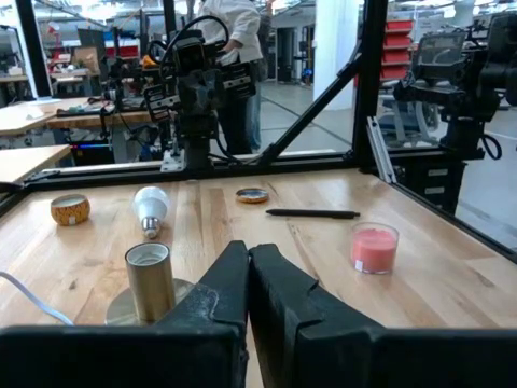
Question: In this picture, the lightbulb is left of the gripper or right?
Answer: Left.

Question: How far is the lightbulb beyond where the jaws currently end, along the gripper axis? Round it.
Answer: Roughly 40cm.

